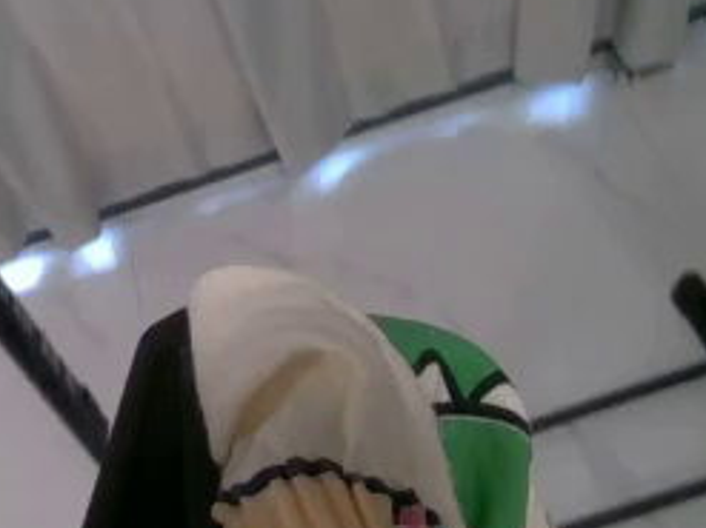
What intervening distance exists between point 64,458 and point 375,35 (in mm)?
802

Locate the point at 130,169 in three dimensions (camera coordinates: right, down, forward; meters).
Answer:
(-0.370, -0.159, 1.530)

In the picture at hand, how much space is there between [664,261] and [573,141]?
0.252m

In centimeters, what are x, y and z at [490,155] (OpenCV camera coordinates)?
(20.3, -16.6, 156.2)

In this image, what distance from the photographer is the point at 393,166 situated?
157.2 centimetres

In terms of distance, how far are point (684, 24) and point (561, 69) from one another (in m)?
0.172

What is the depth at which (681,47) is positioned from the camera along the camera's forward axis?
157.8cm

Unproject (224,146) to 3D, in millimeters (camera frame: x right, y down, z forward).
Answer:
(-214, -193, 1550)

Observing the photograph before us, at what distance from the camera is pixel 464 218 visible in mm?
1497

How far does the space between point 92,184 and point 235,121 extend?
25.6cm

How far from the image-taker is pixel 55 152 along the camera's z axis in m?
1.420

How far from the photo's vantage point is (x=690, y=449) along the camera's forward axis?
48.91 inches

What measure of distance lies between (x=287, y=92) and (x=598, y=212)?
1.597ft

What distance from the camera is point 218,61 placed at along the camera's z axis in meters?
1.440

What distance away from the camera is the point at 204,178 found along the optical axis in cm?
157.1

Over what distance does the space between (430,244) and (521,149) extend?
0.220 metres

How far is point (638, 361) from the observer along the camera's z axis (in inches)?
52.05

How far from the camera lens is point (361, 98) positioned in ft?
5.136
